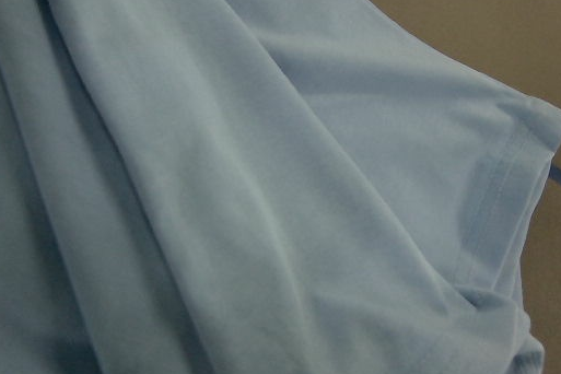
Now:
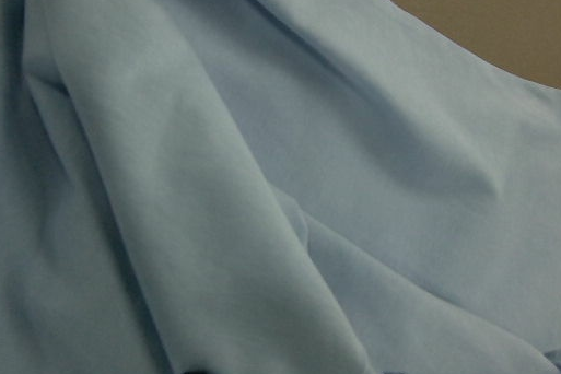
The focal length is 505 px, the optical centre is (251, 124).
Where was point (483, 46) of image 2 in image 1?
[409, 10]
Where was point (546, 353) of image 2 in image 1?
[462, 293]
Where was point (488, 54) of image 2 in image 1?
[413, 18]
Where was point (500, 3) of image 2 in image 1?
out of view
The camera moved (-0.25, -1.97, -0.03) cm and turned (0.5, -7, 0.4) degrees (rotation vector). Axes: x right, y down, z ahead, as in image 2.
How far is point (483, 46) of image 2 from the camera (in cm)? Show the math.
In image 1: (409, 10)
Lens distortion: small
With the camera's turn undone = (409, 10) rotated by (-0.5, 7, -0.4) degrees = (479, 8)
Parallax in y = 8 - 46 = -38 px
Pixels from centre = 8 - 124 = -116 px
Depth = (focal length × move down - pixels from centre × move ahead) / parallax = (505 × (-1.97) - (-116) × (-0.03)) / (-38) = (-994.85 - 3.48) / (-38) = -998.33 / (-38) = 26.3 cm
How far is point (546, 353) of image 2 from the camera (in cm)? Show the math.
In image 1: (462, 293)
Lens distortion: small
With the camera's turn undone = (462, 293) rotated by (-0.5, 7, -0.4) degrees = (541, 307)
Parallax in y = 307 - 353 = -46 px
Pixels from centre = 307 - 124 = 183 px
Depth = (focal length × move down - pixels from centre × move ahead) / parallax = (505 × (-1.97) - 183 × (-0.03)) / (-46) = (-994.85 - (-5.49)) / (-46) = -989.36 / (-46) = 21.5 cm
